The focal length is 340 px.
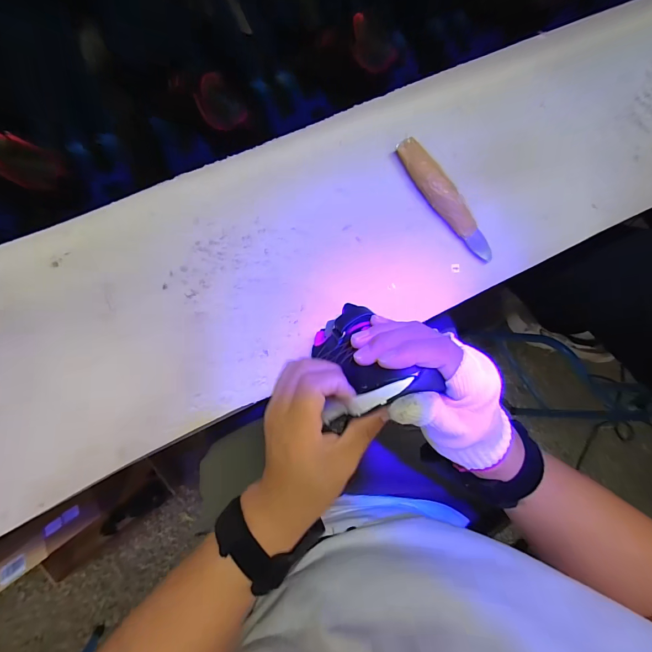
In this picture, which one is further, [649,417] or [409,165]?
[649,417]

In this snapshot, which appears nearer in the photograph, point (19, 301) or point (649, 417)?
point (19, 301)

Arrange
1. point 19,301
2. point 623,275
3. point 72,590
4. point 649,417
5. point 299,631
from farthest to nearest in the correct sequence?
point 72,590, point 649,417, point 623,275, point 19,301, point 299,631

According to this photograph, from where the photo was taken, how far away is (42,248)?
338 mm

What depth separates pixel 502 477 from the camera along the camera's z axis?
29.8 cm

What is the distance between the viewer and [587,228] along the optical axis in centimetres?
42.9

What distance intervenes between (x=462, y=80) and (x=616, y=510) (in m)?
0.495

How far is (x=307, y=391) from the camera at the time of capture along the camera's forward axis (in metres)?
0.255

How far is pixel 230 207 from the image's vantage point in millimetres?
372

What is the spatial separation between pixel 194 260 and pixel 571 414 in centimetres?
126.1

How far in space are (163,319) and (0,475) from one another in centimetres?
20.9

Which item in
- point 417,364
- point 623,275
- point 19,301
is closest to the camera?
point 417,364

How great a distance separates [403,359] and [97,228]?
13.08 inches

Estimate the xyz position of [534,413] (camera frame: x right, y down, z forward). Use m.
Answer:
(0.723, 0.302, 1.201)

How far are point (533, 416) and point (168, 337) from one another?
1259mm

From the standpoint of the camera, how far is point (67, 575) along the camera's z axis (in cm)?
98.2

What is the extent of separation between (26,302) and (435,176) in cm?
44.5

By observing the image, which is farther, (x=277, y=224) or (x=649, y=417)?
(x=649, y=417)

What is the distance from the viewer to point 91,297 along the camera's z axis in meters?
0.351

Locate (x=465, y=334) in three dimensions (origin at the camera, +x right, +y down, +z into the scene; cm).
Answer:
(49.1, 2.7, 120.8)

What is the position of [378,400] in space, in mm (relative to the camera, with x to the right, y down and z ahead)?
(39, 54, 253)

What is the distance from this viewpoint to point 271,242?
14.76 inches

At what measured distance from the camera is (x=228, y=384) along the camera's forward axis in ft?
1.191
